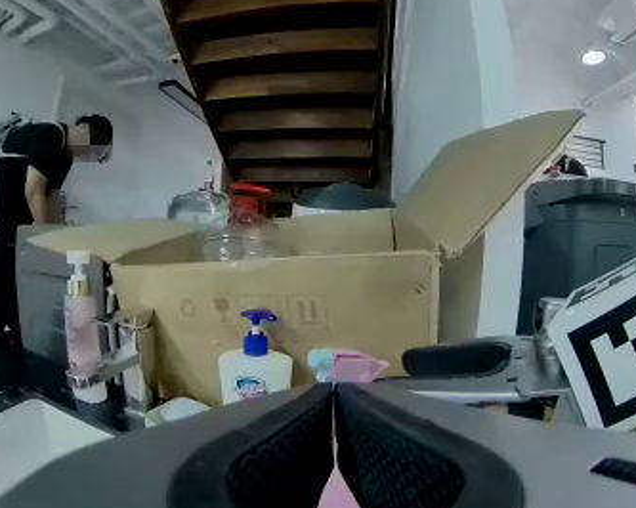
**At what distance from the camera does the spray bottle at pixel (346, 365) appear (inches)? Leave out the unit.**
8.9

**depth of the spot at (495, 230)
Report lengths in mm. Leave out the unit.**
546

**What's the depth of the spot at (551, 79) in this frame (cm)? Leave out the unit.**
240.8

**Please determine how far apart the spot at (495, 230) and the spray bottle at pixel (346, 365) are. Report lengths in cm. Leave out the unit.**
49.5

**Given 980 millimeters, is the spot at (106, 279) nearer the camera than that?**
yes

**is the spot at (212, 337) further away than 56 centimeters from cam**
no

